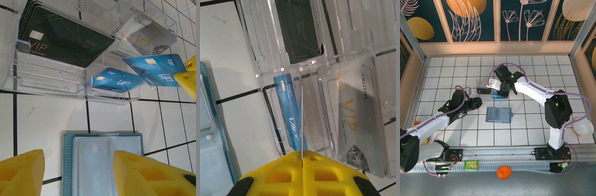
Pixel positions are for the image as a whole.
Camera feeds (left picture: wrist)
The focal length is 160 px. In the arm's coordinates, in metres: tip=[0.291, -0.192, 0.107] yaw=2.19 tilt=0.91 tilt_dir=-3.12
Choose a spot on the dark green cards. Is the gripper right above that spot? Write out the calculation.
Dark green cards: at (64, 39)
Spot straight below the gripper: (23, 149)
Gap right in the image ≈ 0.012 m
Gap up in the image ≈ 0.105 m
Image right, in the arm's axes = (cos(yaw), sin(yaw)) = (cos(2.19), sin(2.19)) = (-0.580, 0.814)
Image up, in the arm's axes = (-sin(yaw), cos(yaw)) = (-0.814, -0.580)
Move = gap right * image right + gap up * image up = 0.012 * (-0.580, 0.814) + 0.105 * (-0.814, -0.580) = (-0.092, -0.051) m
Goal = tip + move = (0.291, -0.192) + (-0.092, -0.051) = (0.199, -0.243) m
Distance to move = sqrt((-0.092)^2 + (-0.051)^2) = 0.105 m
Lined up (within 0.02 m)? 0.105 >= 0.02, so no
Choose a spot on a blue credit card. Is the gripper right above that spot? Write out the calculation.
Blue credit card: at (154, 69)
Spot straight below the gripper: (23, 149)
Gap right in the image ≈ 0.104 m
Gap up in the image ≈ 0.084 m
Image right, in the arm's axes = (cos(yaw), sin(yaw)) = (cos(2.19), sin(2.19)) = (-0.580, 0.814)
Image up, in the arm's axes = (-sin(yaw), cos(yaw)) = (-0.814, -0.580)
Move = gap right * image right + gap up * image up = 0.104 * (-0.580, 0.814) + 0.084 * (-0.814, -0.580) = (-0.129, 0.036) m
Goal = tip + move = (0.291, -0.192) + (-0.129, 0.036) = (0.162, -0.156) m
Distance to move = sqrt((-0.129)^2 + 0.036^2) = 0.134 m
Lined up (within 0.02 m)? 0.134 >= 0.02, so no
